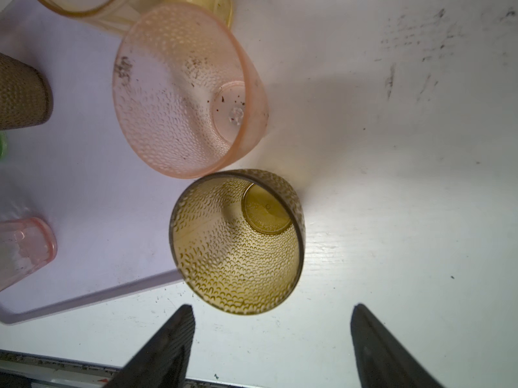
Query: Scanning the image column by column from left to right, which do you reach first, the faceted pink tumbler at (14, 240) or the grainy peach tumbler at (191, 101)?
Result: The faceted pink tumbler
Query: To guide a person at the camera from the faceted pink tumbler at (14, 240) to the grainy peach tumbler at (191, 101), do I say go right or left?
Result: Right
